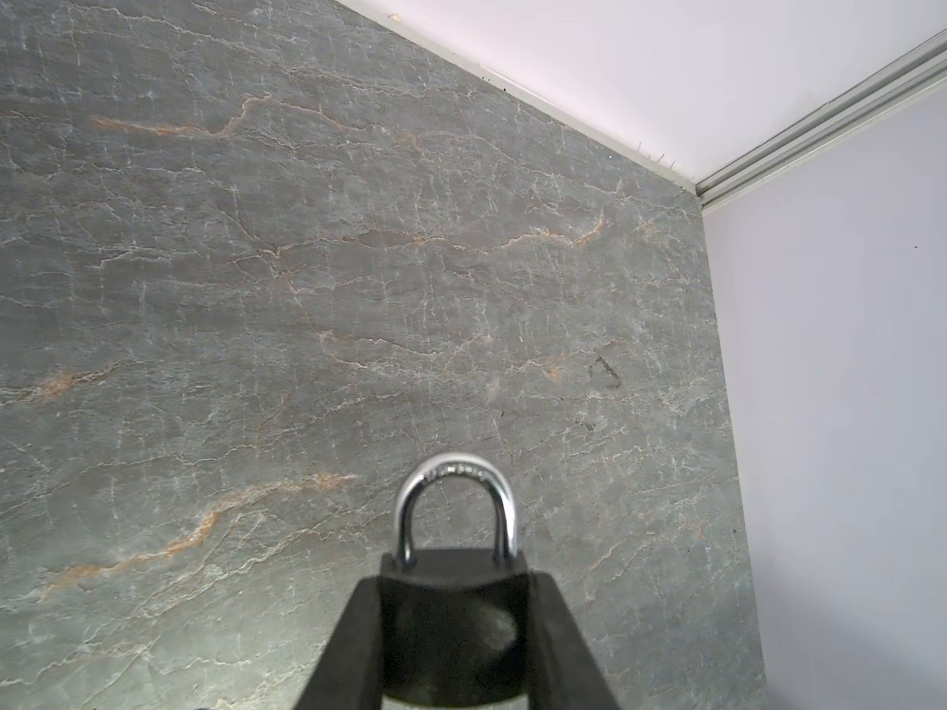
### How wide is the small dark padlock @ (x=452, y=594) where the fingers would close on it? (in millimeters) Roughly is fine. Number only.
30

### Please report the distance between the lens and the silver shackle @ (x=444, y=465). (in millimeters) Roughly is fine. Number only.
87

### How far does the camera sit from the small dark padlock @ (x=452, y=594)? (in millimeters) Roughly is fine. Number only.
83

